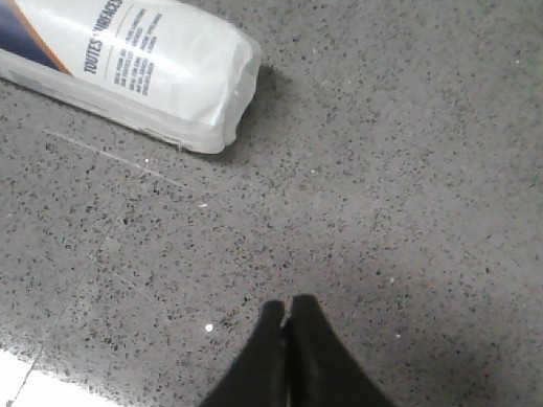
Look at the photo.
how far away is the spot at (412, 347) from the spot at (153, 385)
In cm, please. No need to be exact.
14 centimeters
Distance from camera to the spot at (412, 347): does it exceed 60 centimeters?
no
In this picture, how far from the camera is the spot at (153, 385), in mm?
277 millimeters
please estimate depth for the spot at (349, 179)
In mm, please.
319 millimeters
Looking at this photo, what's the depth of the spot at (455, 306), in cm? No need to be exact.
30 centimeters
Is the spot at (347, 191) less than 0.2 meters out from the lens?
no
